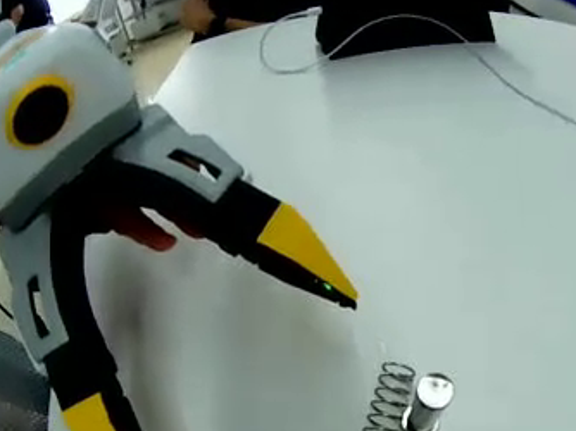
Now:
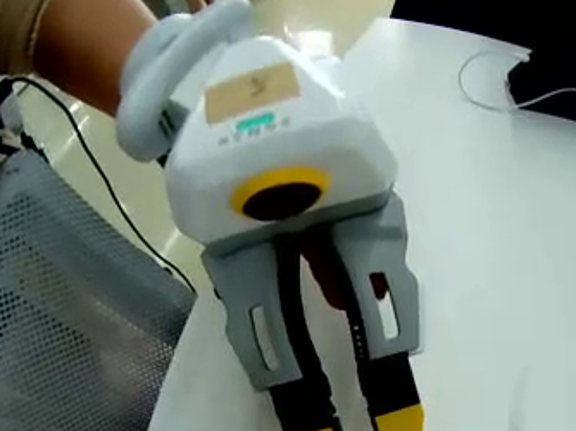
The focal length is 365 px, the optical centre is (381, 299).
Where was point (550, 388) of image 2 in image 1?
[432, 306]
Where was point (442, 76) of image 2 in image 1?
[245, 60]
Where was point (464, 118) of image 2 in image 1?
[273, 89]
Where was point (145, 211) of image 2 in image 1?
hidden
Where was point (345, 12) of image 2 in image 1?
hidden
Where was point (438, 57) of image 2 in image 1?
[248, 52]
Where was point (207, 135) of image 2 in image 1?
moved
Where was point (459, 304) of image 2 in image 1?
hidden
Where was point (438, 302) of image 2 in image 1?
hidden
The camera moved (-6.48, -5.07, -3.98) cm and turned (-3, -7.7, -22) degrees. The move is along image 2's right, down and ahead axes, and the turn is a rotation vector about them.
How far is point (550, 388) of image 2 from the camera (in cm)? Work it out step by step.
Same point in image 1: (432, 306)
Lens distortion: too large to triangulate
Estimated depth: about 21.9 cm
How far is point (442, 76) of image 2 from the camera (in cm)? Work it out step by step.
Same point in image 1: (245, 60)
Lens distortion: too large to triangulate
Estimated depth: about 37.9 cm
